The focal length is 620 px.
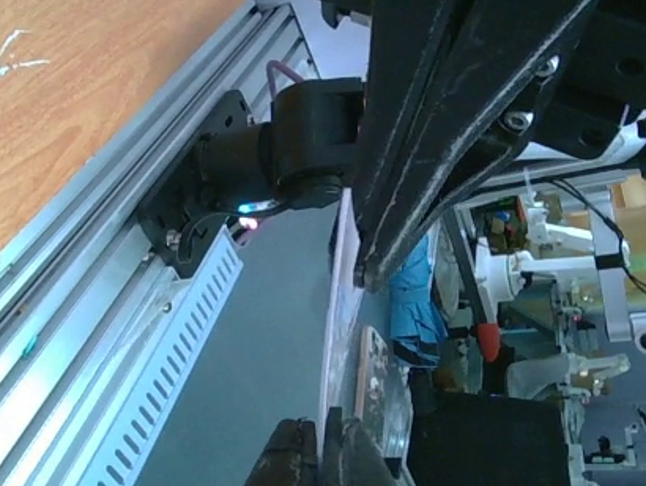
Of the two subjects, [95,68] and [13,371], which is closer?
[13,371]

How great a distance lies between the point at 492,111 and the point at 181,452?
0.390 meters

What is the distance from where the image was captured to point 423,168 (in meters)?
0.125

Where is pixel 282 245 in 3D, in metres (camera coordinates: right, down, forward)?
(-0.041, 0.002, 0.634)

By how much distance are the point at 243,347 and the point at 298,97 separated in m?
0.227

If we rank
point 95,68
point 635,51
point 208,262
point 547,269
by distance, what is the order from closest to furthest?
1. point 635,51
2. point 95,68
3. point 208,262
4. point 547,269

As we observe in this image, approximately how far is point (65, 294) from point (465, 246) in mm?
1123

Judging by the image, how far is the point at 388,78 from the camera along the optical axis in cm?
12.7

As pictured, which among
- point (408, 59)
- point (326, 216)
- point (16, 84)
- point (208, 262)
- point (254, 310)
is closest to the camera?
point (408, 59)

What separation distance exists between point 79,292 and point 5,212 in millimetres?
68

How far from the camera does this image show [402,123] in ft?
0.416

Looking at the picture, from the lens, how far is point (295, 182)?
0.445m

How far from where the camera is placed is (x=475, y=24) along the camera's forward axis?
12.5 centimetres

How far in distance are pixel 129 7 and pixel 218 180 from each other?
0.146 meters

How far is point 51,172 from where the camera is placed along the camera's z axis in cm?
37.1

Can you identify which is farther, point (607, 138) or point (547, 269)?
point (547, 269)

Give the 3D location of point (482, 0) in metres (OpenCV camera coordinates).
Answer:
(0.033, -0.049, 0.125)

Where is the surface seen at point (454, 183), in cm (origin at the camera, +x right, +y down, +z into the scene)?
(3.3, -1.5, 15.3)

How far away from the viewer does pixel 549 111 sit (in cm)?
16.9

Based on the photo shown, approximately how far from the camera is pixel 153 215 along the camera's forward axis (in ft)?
1.434

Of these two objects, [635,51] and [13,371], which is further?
[13,371]

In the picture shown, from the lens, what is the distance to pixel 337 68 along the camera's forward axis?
0.779 meters

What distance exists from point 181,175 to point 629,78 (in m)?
0.363
